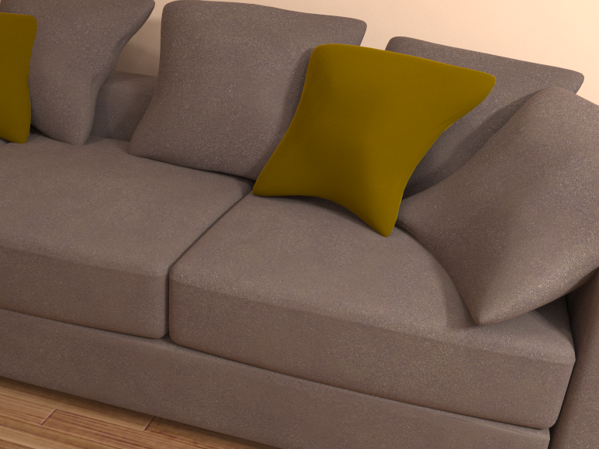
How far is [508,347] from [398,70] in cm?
92

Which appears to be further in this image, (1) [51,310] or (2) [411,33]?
(2) [411,33]

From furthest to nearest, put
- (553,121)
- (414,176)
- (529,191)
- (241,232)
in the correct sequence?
(414,176)
(241,232)
(553,121)
(529,191)

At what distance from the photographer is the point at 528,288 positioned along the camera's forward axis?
1541 mm

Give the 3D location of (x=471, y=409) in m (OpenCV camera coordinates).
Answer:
(0.42, 0.45, 1.68)

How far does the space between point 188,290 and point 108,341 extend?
1.07ft

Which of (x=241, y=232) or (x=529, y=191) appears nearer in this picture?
(x=529, y=191)

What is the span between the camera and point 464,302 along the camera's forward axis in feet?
5.63

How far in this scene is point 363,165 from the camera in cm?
200

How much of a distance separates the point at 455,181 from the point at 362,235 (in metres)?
0.30

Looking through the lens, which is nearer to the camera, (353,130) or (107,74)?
(353,130)

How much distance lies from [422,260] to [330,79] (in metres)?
0.65

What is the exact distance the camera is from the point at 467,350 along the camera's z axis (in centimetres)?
163

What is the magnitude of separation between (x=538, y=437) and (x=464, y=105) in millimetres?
919

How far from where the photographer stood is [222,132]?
2369 mm

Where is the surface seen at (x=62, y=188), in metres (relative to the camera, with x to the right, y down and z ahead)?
(-0.73, -0.11, 2.12)

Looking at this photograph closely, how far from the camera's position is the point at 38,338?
1.98 m

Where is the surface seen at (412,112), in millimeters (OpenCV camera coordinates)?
(324, -323, 1993)

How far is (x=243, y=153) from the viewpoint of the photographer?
237 centimetres

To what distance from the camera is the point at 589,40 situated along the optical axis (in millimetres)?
2655

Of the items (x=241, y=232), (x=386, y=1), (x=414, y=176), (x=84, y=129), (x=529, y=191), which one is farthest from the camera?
(x=386, y=1)

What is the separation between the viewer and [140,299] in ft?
6.00

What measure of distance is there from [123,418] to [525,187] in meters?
1.31
